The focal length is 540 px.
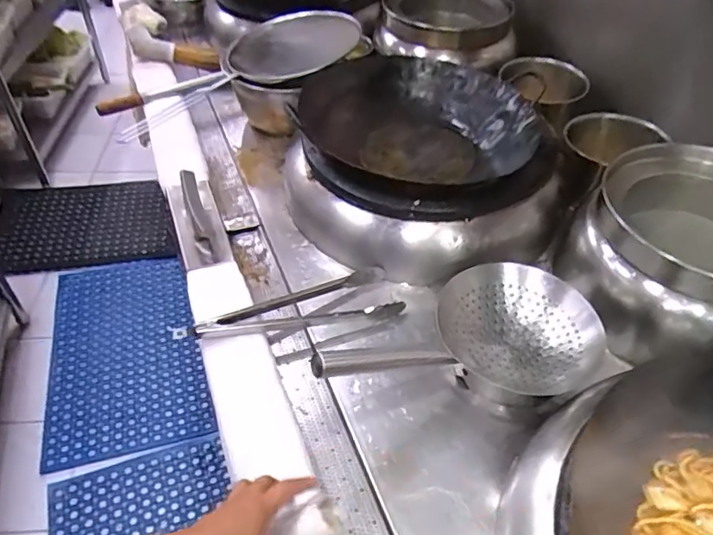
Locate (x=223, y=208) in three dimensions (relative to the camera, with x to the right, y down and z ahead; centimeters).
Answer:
(-26.8, -11.9, 107.7)

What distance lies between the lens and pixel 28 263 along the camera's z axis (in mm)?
2019

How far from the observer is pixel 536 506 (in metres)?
0.66

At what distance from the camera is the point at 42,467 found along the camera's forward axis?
147.1cm

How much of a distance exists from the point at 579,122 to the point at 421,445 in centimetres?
74.3

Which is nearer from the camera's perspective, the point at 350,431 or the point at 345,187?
the point at 350,431

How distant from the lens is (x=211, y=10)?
5.036ft

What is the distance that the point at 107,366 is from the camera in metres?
1.74

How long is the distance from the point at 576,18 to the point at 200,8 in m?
1.05

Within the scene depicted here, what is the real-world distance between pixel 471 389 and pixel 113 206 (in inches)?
75.05

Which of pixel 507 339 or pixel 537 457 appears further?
pixel 507 339

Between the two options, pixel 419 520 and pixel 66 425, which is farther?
pixel 66 425

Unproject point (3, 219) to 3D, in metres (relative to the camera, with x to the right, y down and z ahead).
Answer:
(-1.419, -0.193, 2.155)

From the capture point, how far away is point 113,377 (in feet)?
5.57

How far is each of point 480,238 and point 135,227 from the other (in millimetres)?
1684

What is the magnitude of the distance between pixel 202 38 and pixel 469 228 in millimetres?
1179

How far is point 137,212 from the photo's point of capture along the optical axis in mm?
2195

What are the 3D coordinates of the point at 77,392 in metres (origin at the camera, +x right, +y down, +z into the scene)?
(-0.862, 0.385, 1.654)

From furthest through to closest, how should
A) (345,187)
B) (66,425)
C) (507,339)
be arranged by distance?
(66,425)
(345,187)
(507,339)

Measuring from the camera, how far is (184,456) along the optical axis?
4.915 feet

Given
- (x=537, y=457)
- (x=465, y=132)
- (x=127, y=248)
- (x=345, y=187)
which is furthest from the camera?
(x=127, y=248)

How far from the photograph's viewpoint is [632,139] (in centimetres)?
107.1

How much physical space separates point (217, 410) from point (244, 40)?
90.0 centimetres
